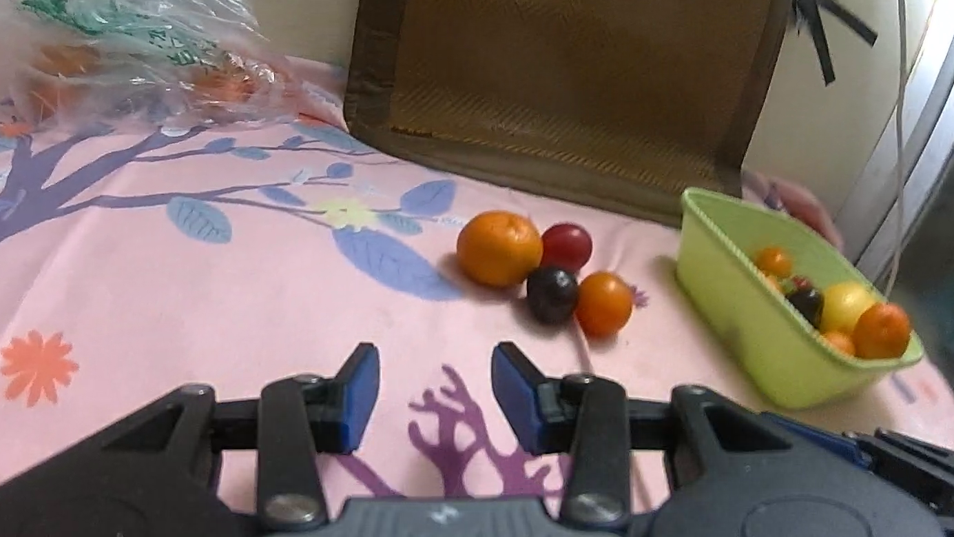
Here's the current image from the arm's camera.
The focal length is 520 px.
[INFO] the fruit located at x=497, y=245 grasp width: 4cm
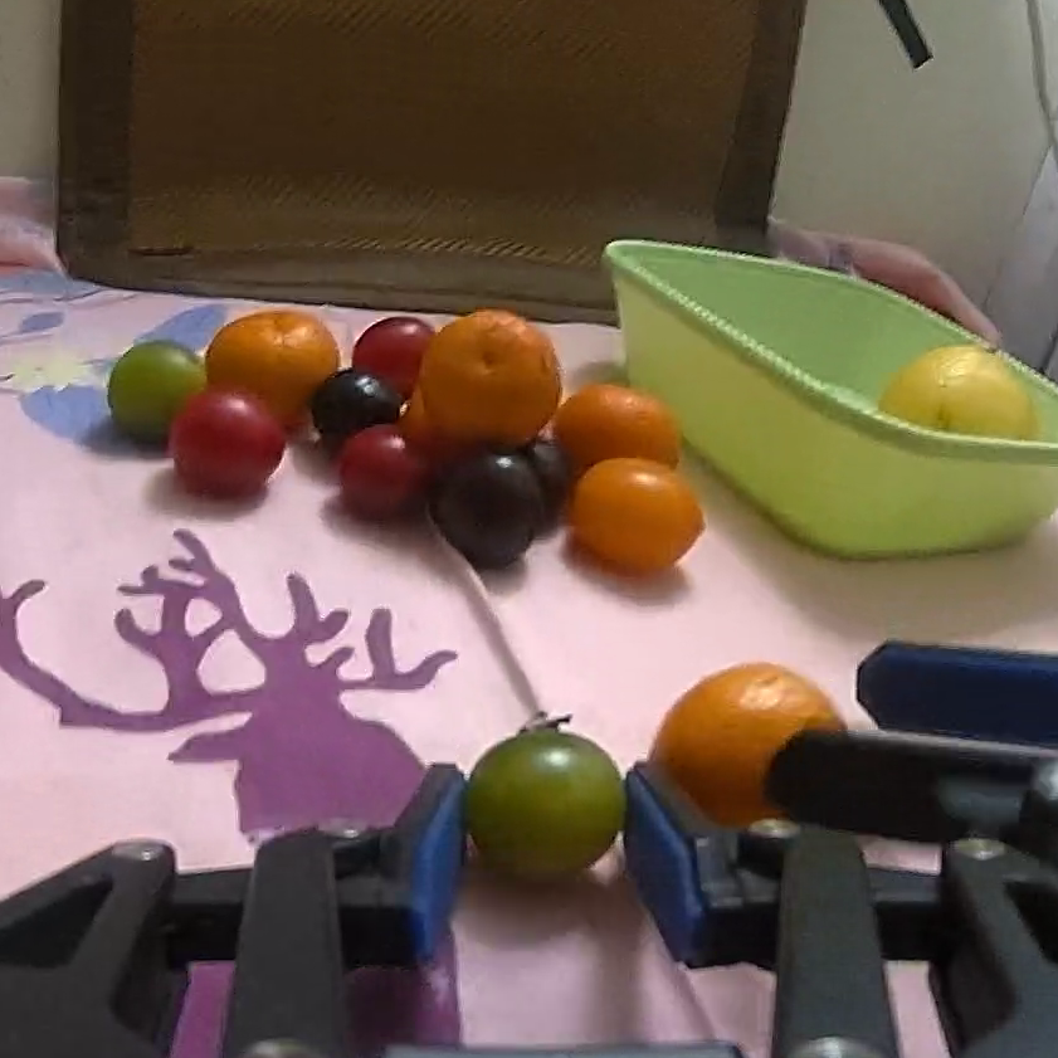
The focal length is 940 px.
[INFO] the green fruit located at x=546, y=801 grasp width: 3cm
